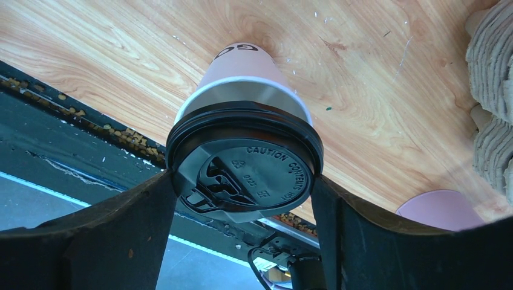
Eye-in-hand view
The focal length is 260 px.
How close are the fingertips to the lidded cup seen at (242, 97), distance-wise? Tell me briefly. 44 millimeters from the fingertips.
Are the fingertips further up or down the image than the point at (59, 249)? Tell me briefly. The fingertips are further up in the image.
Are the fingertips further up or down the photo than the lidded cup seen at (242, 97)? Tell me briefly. The fingertips are further down in the photo.
